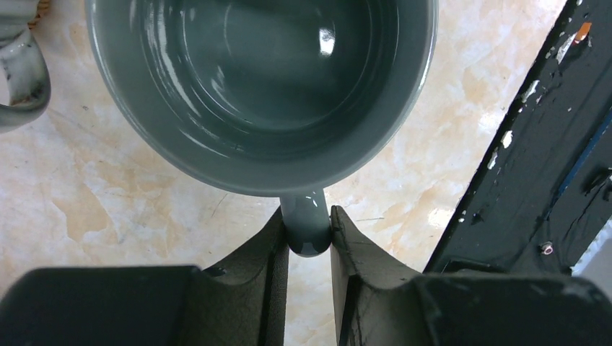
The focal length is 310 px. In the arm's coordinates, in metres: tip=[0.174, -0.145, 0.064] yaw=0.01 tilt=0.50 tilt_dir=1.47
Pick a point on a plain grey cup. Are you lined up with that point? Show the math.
Plain grey cup: pixel (264, 88)
Going straight down, the gripper lands at: (311, 213)
Gap right in the image ≈ -0.019 m
Gap up in the image ≈ 0.058 m
Image right, in the arm's axes = (cos(yaw), sin(yaw)) = (cos(0.01), sin(0.01)) = (1.000, 0.010)
Image up, in the arm's axes = (-sin(yaw), cos(yaw)) = (-0.010, 1.000)
Move = gap right * image right + gap up * image up = -0.019 * (1.000, 0.010) + 0.058 * (-0.010, 1.000) = (-0.020, 0.058) m
Target = tip + move = (0.174, -0.145) + (-0.020, 0.058) = (0.154, -0.087) m
Distance to move = sqrt((-0.020)^2 + 0.058^2) = 0.061 m
Lined up (within 0.02 m)? 0.061 >= 0.02, so no
